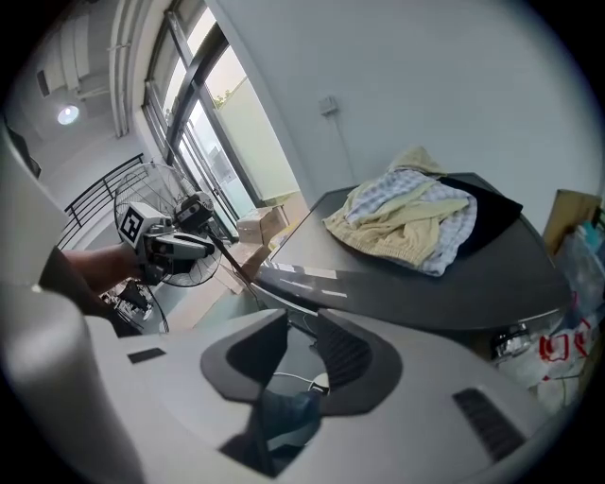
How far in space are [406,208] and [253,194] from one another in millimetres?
1804

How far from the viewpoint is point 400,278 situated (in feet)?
0.57

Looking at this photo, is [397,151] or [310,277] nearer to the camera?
[310,277]

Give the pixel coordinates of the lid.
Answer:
[454,284]

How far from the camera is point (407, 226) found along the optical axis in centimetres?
20.9

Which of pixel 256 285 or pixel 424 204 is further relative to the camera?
pixel 256 285

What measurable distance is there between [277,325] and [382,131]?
0.82m

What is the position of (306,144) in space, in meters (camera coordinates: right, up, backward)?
(0.027, 0.577, -0.756)

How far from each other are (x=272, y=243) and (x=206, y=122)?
1.83m

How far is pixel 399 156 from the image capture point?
31.5cm

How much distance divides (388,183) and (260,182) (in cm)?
162.9

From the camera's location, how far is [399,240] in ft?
0.62

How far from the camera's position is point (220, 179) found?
1894 millimetres

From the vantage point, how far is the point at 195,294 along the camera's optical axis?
200.9 centimetres

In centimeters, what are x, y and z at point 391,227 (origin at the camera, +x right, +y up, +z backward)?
(15.5, 2.3, -22.3)

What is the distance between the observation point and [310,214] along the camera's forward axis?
0.50 meters

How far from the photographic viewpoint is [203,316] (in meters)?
1.52

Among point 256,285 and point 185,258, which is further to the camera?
point 256,285
